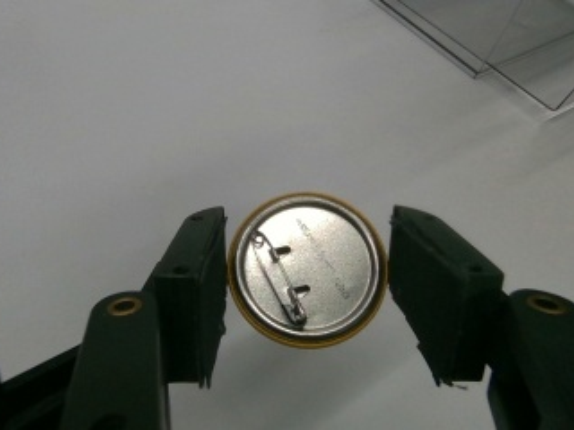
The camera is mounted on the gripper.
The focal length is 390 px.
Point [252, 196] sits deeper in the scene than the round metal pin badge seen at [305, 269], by 0.106 metres.
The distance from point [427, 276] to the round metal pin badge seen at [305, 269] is 0.026 metres.
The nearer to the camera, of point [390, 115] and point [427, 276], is point [427, 276].
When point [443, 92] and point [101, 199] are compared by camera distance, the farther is point [443, 92].
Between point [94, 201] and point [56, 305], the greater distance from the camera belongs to point [94, 201].
